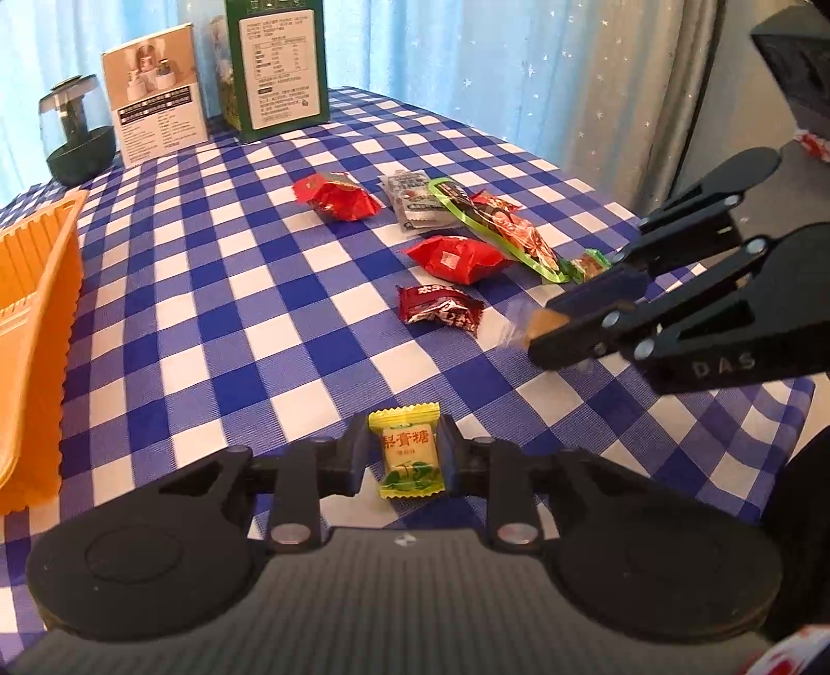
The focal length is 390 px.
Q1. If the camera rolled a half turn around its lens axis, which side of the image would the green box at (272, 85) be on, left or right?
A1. right

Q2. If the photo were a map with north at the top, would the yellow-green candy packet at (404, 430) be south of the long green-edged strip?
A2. yes

